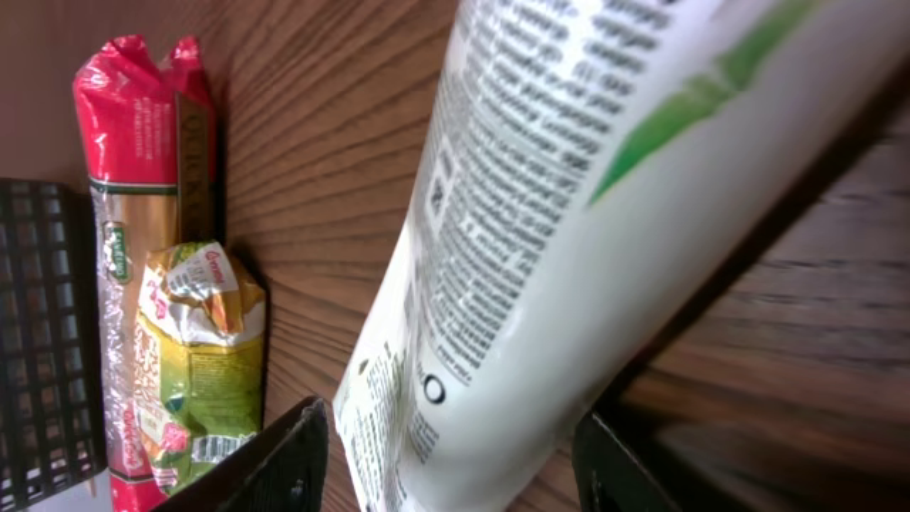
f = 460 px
Estimate the straight-line distance from the gripper tips to the packet located at <201, 319>.
A: 1.4in
B: 2.9in
C: 0.7in
D: 6.0in
D
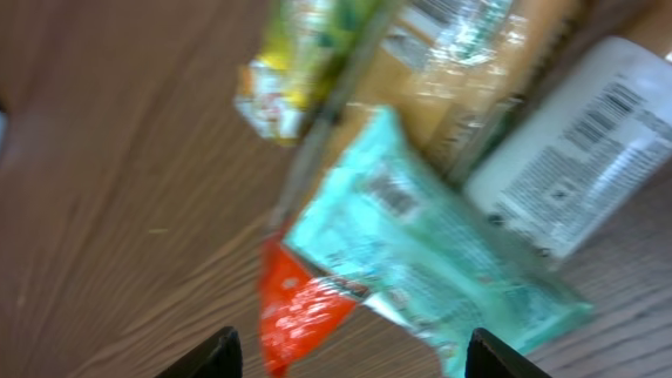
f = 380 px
Estimate the straight-line distance from the gripper tips to the blue-green printed packet.
A: 3.2in
B: 1.6in
C: 0.8in
D: 0.4in
A
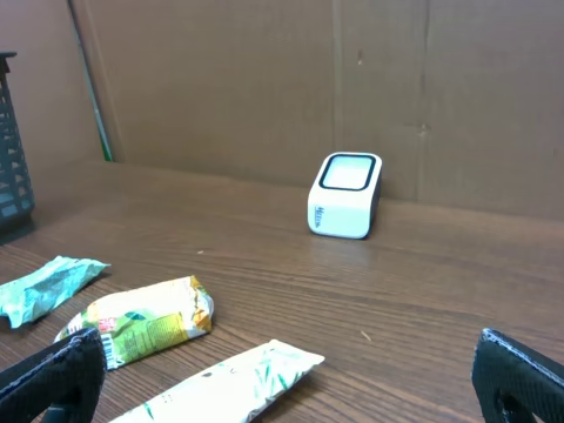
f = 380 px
Estimate the straight-line distance from the gripper tips to the white barcode scanner.
A: 17.3in
B: 31.1in
A
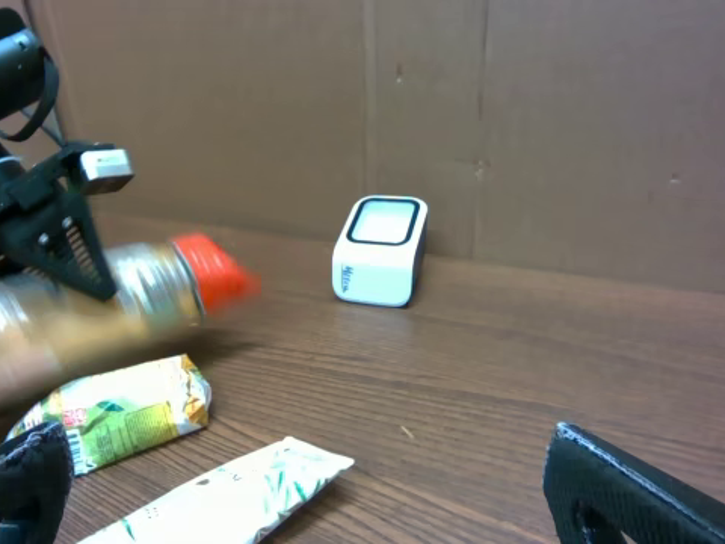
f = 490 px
Estimate the straight-line distance from the gripper tips to the packet located at <133, 407>.
A: 2.4in
B: 5.3in
C: 1.1in
D: 11.4in
D
